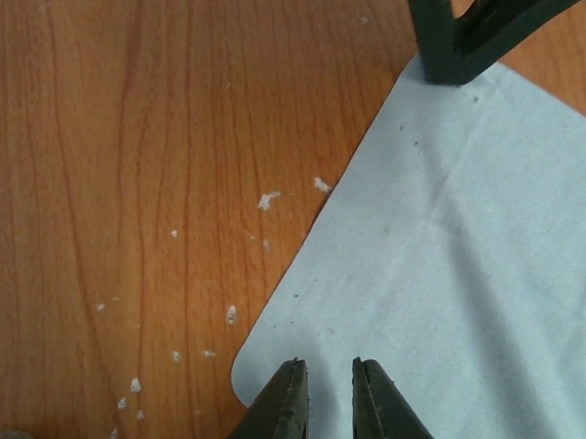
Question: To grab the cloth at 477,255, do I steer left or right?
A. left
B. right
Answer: B

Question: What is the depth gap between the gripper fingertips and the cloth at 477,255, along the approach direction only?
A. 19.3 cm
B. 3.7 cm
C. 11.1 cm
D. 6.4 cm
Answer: B

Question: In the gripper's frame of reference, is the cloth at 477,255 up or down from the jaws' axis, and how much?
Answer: Up by 1.6 cm

